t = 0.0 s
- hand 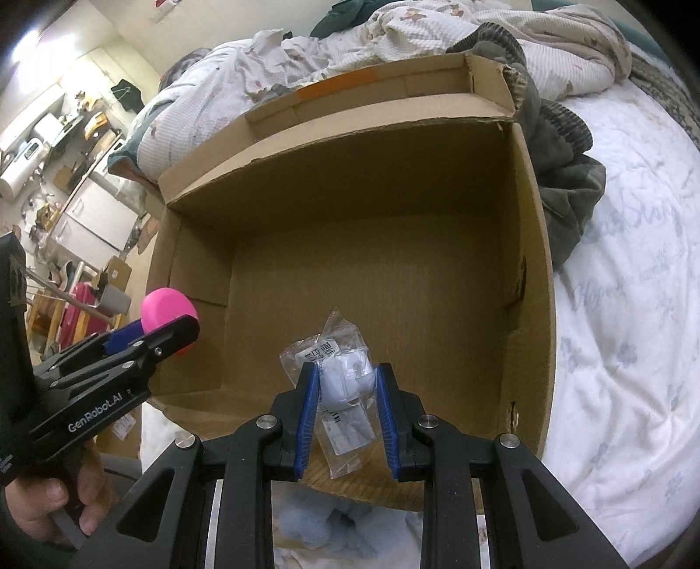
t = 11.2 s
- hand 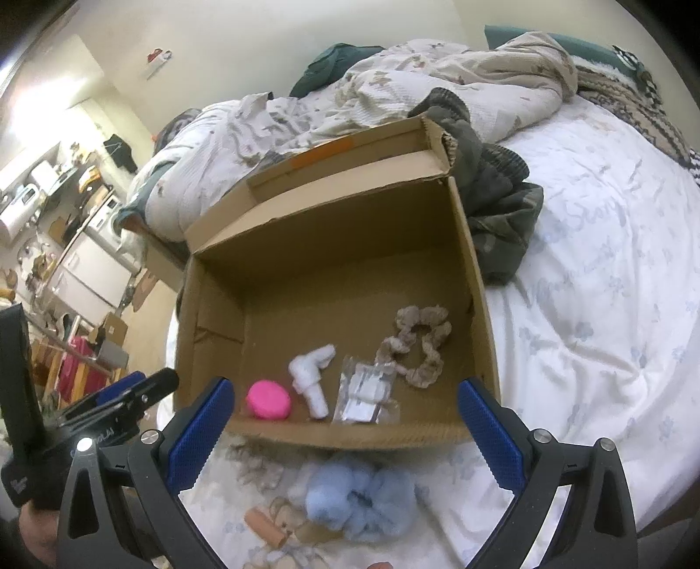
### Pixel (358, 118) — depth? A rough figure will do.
around 407 mm

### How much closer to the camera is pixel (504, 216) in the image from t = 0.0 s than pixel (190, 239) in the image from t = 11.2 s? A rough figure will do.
126 mm

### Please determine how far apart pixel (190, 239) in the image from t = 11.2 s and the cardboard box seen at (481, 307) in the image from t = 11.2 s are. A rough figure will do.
around 312 mm

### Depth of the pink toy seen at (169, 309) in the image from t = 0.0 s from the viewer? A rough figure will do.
around 155 mm

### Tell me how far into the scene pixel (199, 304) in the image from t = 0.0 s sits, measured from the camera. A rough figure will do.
around 251 mm

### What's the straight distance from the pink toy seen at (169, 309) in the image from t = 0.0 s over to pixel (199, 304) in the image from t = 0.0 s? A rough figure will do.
around 102 mm

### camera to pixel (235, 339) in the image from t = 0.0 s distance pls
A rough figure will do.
around 271 mm

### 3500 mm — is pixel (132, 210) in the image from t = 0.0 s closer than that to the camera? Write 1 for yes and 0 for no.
1

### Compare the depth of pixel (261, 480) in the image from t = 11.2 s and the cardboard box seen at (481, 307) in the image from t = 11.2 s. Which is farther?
pixel (261, 480) in the image from t = 11.2 s

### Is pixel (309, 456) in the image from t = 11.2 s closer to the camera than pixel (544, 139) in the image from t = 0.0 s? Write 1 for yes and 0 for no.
0

